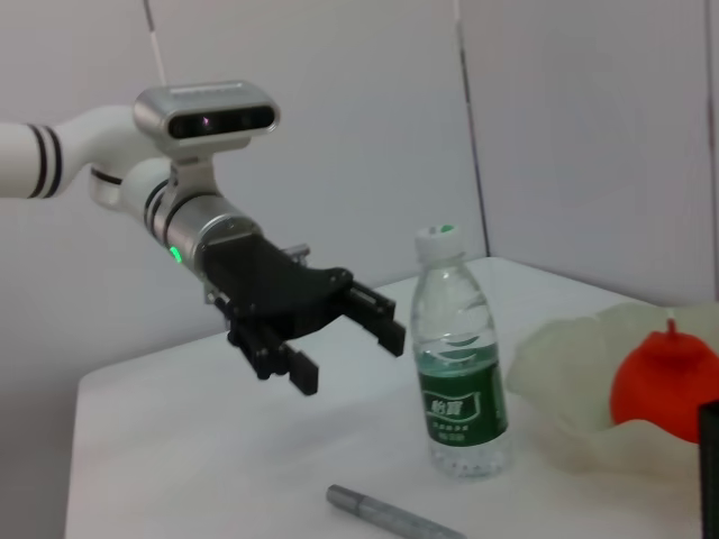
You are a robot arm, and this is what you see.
the spot at pixel (60, 365) depth (millimeters): 859
sensor-to-spot at pixel (81, 27) distance (millimeters): 794
farther from camera (the spot at pixel (57, 69) vs the spot at pixel (494, 484)): spot at pixel (57, 69)
the spot at pixel (309, 89) vs the spot at pixel (499, 384) nearer: spot at pixel (499, 384)
